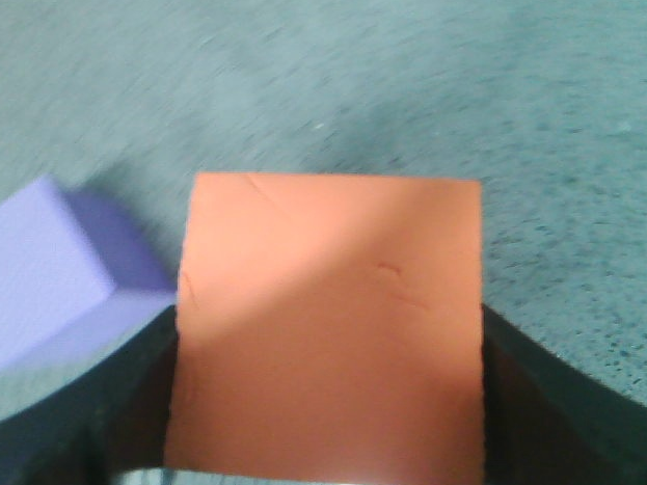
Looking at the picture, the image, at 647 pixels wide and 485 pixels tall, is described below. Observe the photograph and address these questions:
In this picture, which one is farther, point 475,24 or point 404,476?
point 475,24

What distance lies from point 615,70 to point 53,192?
0.801ft

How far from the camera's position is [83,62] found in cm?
26.9

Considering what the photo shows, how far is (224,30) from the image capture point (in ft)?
0.85

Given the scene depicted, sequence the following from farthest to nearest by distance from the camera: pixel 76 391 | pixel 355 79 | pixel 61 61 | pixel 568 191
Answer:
1. pixel 61 61
2. pixel 355 79
3. pixel 568 191
4. pixel 76 391

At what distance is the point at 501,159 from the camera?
9.13 inches

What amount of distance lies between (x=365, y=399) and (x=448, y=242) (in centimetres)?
3.3

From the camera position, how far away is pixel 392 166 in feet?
0.79

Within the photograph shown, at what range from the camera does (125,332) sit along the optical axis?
245 mm

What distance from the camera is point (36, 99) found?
270 millimetres

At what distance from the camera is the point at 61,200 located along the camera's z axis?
200 millimetres

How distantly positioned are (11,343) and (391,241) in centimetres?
16.1

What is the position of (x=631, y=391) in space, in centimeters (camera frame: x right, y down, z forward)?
(12.6, 6.0, 21.3)

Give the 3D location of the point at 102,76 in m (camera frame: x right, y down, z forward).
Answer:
(-0.115, -0.087, 0.266)

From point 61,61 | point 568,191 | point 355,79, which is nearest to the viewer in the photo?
point 568,191

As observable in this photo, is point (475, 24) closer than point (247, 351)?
No

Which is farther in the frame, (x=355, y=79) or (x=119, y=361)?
(x=355, y=79)

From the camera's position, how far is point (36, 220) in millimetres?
193

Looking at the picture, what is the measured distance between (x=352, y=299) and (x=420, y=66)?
17.9 cm

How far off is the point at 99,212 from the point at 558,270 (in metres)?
0.20

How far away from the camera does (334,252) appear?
0.10m

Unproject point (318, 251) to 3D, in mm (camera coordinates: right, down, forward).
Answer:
(-1, 2, 100)
